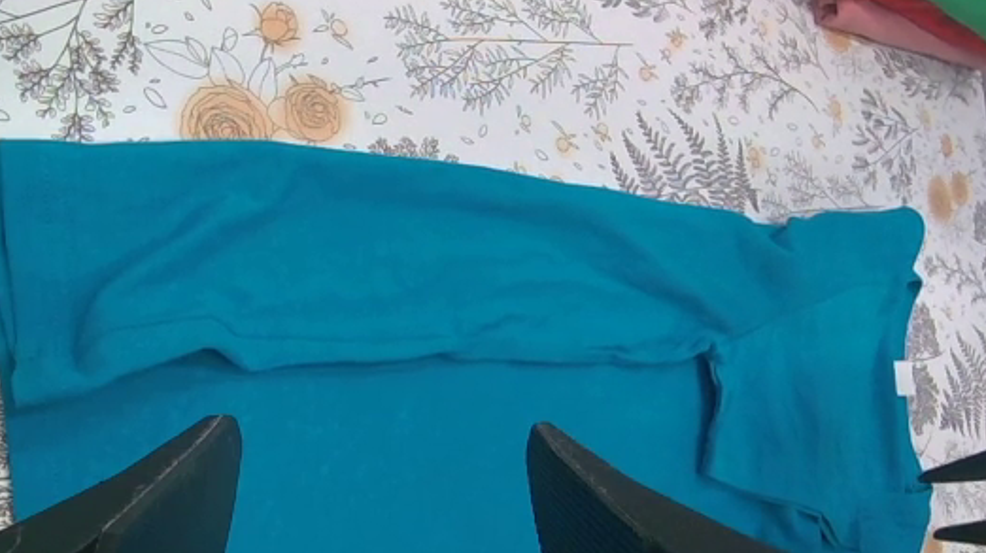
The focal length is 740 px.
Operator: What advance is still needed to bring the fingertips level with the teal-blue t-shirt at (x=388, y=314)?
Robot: 13.6 cm
